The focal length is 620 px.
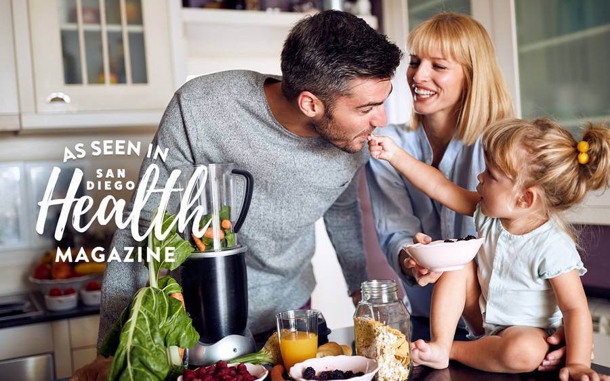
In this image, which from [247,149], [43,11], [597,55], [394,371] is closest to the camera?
[394,371]

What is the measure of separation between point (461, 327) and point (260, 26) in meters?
1.87

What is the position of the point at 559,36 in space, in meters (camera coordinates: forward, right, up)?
(2.22, 0.91, 0.55)

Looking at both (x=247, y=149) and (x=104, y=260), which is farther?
(x=104, y=260)

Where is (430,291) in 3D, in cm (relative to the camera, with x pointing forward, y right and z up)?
(172, 35, -28)

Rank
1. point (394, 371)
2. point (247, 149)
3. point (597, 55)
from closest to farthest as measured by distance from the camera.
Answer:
point (394, 371), point (247, 149), point (597, 55)

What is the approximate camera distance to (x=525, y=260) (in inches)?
46.1

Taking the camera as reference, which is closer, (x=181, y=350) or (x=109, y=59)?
(x=181, y=350)

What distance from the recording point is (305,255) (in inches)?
71.2

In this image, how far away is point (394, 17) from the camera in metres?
3.10

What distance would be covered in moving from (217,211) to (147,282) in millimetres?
315

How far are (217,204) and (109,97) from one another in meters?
1.51

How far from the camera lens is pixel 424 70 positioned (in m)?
1.58

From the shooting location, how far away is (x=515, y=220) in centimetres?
123

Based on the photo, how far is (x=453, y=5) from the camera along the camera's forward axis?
2.66 m

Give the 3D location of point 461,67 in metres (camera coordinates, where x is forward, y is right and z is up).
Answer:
(1.58, 0.40, 0.31)

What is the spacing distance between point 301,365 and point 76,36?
200 centimetres

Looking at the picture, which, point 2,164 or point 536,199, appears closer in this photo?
point 536,199

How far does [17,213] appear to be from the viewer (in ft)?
9.39

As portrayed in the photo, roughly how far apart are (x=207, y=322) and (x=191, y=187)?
0.90ft

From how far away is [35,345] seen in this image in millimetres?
2342

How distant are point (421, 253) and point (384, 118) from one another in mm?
501

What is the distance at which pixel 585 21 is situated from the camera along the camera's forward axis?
211 cm
